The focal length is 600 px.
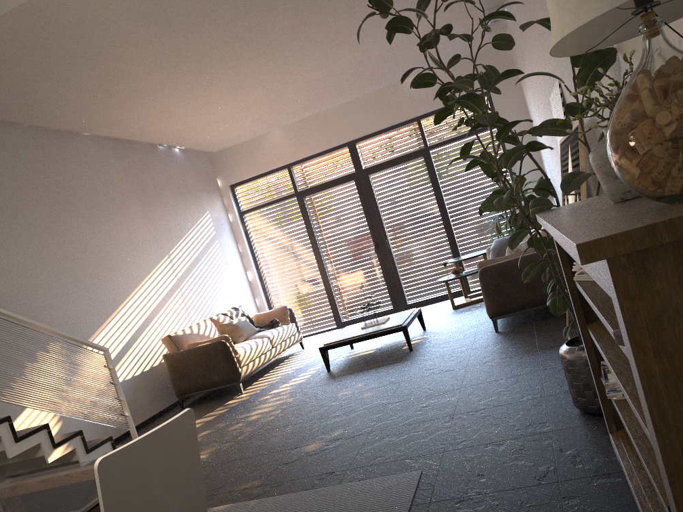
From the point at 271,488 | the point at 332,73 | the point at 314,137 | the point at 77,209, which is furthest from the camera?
the point at 314,137

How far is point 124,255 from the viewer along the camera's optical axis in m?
7.44

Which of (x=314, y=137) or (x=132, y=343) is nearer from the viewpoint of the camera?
(x=132, y=343)

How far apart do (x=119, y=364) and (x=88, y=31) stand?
3661mm

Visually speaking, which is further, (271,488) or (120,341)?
(120,341)

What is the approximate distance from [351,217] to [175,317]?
3.44 m

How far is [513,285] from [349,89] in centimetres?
414

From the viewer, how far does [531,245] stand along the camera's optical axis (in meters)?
3.33

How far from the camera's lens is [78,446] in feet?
15.5

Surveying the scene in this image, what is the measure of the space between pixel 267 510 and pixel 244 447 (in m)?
1.47

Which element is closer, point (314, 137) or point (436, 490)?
point (436, 490)

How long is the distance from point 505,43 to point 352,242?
6.61 m

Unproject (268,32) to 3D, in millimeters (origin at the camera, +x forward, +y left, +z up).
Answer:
(5738, 681, 2090)

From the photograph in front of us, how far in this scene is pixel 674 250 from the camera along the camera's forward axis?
1041 millimetres

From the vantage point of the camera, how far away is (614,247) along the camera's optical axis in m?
1.03

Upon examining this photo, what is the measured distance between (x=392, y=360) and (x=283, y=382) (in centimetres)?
141

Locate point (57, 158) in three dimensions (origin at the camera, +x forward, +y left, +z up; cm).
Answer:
(684, 321, 110)

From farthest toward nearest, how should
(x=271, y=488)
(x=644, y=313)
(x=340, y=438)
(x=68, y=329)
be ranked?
(x=68, y=329) → (x=340, y=438) → (x=271, y=488) → (x=644, y=313)

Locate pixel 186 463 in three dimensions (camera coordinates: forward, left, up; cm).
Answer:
(199, 52, -70)

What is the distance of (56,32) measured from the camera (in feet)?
14.8

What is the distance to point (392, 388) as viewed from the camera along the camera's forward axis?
5148 mm

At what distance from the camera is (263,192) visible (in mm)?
10413

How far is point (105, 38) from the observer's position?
4854mm
